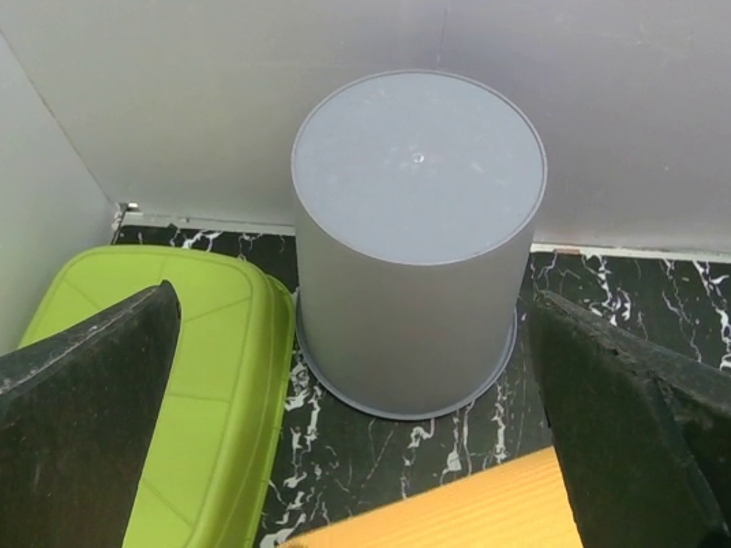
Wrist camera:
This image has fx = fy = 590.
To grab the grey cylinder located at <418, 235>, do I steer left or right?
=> Right
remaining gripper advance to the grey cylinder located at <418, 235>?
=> About 176 mm
